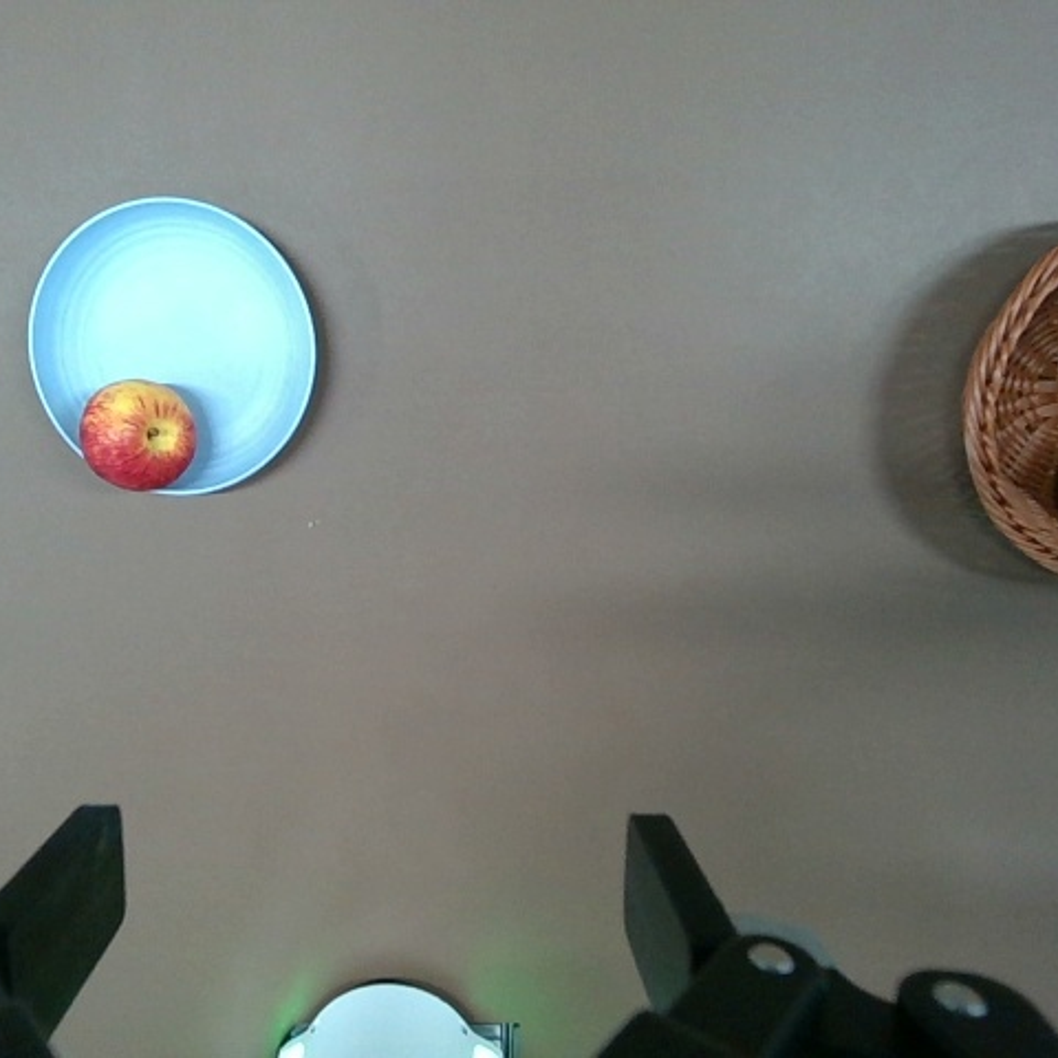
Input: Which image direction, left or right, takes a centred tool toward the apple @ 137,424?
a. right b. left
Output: b
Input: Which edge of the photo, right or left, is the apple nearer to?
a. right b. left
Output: b
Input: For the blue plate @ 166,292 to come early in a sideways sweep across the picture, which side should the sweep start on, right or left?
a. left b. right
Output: a
